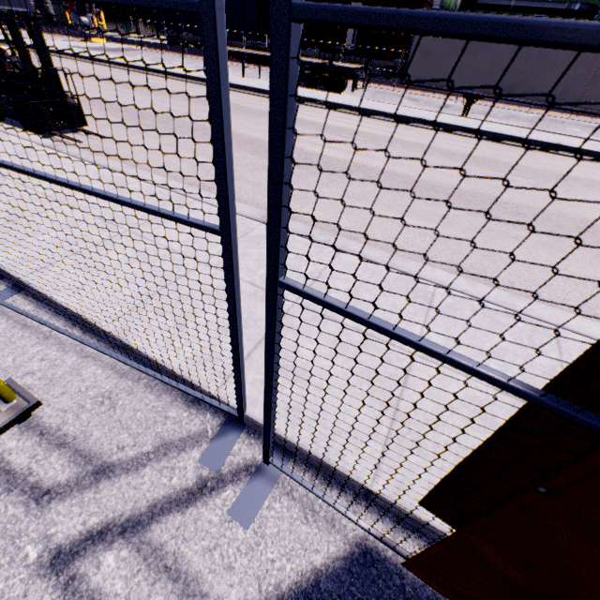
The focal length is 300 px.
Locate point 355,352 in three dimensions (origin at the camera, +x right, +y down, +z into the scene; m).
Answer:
(0.50, 0.47, 2.70)

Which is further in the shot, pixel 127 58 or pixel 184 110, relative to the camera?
pixel 127 58

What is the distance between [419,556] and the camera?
129cm

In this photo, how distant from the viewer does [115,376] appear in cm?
247

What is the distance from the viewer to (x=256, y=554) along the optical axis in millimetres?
1703

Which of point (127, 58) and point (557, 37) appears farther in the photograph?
point (127, 58)

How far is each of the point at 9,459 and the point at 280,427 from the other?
176 cm

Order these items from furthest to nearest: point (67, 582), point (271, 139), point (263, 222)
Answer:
point (263, 222)
point (67, 582)
point (271, 139)

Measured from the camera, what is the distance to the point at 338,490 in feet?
6.50

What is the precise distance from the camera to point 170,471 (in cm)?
198

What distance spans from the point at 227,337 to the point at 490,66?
58.8 ft

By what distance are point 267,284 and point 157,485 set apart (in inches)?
67.3

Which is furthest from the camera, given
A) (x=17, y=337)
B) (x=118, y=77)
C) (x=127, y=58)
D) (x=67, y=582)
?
(x=127, y=58)

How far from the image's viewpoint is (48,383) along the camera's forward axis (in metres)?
2.37

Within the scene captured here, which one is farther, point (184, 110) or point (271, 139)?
point (184, 110)

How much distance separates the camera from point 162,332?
267 centimetres

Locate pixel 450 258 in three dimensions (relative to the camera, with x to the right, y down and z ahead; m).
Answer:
(2.31, -0.64, 4.61)

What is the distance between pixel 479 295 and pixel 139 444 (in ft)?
11.9

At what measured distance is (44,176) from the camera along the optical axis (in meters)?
1.46

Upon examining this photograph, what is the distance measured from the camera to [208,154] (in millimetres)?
7355

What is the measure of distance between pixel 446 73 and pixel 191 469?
18938 millimetres

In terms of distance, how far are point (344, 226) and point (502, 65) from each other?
14816mm

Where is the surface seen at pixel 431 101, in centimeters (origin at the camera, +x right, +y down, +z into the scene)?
(855, -1288, 1948)
